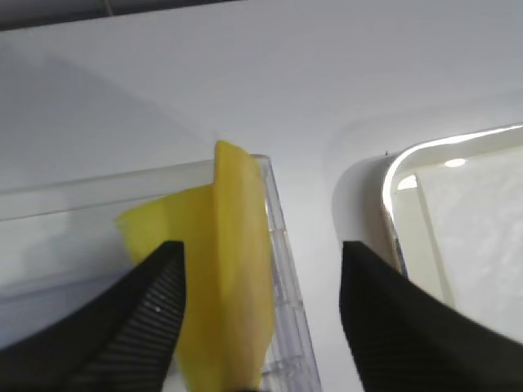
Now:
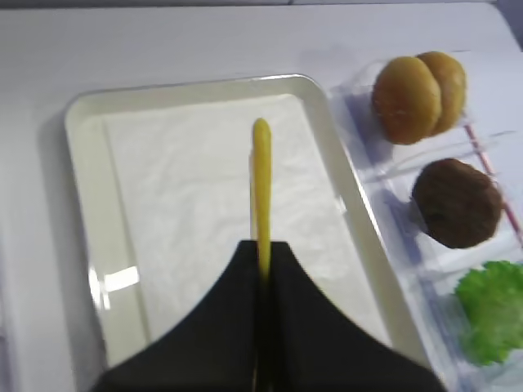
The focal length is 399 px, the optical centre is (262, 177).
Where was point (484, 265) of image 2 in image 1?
out of view
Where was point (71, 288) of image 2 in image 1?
out of view
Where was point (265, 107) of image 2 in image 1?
out of view
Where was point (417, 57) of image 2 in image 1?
out of view
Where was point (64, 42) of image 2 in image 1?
[352, 44]
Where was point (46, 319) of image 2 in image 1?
out of view
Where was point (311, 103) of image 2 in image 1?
out of view
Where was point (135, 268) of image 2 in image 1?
out of view
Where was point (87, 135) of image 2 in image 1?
[395, 198]
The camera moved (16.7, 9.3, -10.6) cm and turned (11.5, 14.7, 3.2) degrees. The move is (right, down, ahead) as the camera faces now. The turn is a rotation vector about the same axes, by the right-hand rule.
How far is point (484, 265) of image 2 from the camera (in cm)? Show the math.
In image 1: out of view, so can't triangulate
Depth: about 37.8 cm
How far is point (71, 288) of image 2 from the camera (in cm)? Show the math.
In image 1: out of view, so can't triangulate
Depth: about 29.9 cm
